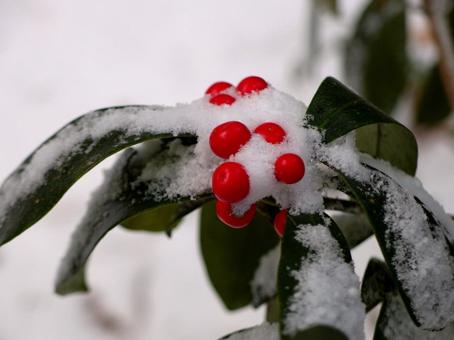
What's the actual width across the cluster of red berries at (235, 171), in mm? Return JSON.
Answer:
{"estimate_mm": 17}
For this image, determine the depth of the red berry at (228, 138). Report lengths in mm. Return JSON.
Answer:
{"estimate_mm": 117}
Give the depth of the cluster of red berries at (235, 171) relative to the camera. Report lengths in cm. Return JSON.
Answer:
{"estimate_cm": 11.4}
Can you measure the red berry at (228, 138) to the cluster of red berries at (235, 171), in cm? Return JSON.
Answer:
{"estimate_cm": 0.8}
